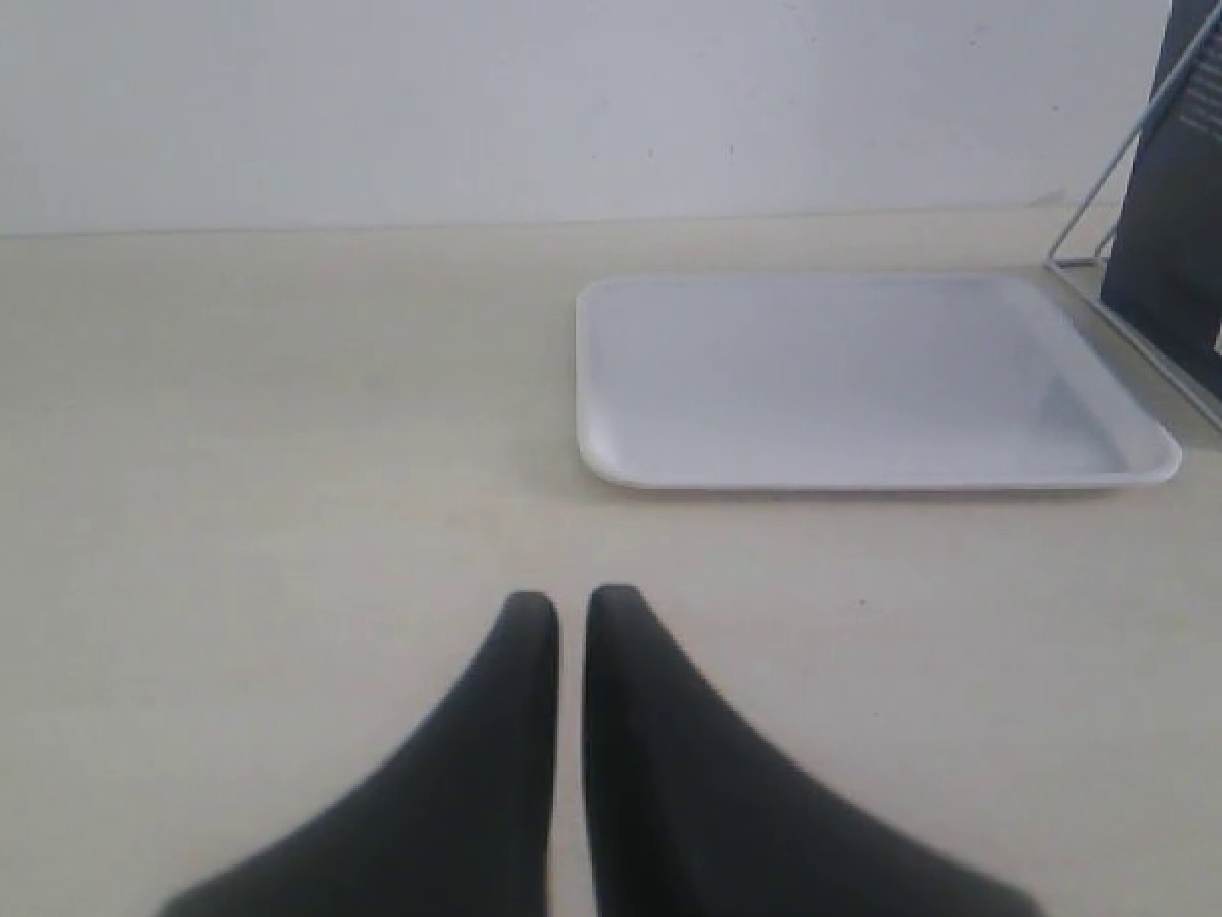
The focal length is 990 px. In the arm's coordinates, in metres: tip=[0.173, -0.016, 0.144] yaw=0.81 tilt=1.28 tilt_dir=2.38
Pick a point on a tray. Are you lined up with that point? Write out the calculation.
Tray: at (849, 386)
Where the gripper would land if lowered vertically: below the image
Error right in the image ≈ 0.138 m
Error up in the image ≈ 0.339 m
Image right, in the arm's axes = (cos(yaw), sin(yaw)) = (cos(0.81), sin(0.81)) = (0.689, 0.724)
Image up, in the arm's axes = (-sin(yaw), cos(yaw)) = (-0.724, 0.689)
Move = error right × image right + error up × image up = 0.138 × (0.689, 0.724) + 0.339 × (-0.724, 0.689) = (-0.150, 0.333) m
New position = tip + move = (0.173, -0.016) + (-0.150, 0.333) = (0.023, 0.317) m
Length of the move = √((-0.150)² + 0.333²) = 0.365 m
Lined up (within 0.02 m)? 0.365 ≥ 0.02, so no
